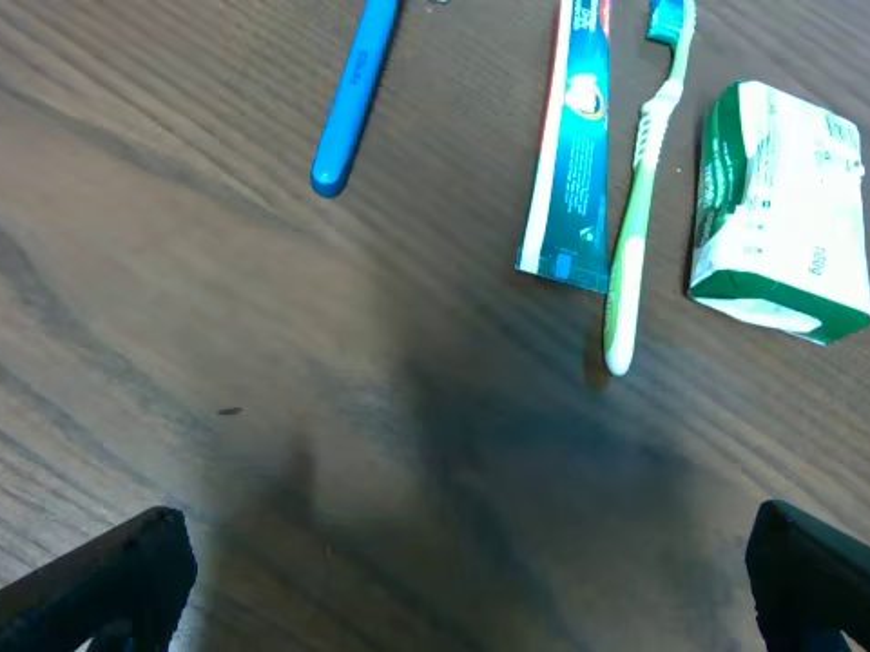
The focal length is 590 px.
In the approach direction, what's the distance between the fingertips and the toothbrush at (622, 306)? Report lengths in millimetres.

105 millimetres

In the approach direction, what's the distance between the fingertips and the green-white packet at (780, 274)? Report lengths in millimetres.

102 millimetres

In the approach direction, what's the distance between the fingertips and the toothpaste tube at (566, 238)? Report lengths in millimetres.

122 millimetres

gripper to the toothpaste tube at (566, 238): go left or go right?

right

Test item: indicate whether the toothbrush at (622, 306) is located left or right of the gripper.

right

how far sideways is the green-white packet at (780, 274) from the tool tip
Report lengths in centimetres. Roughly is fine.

right 10 centimetres

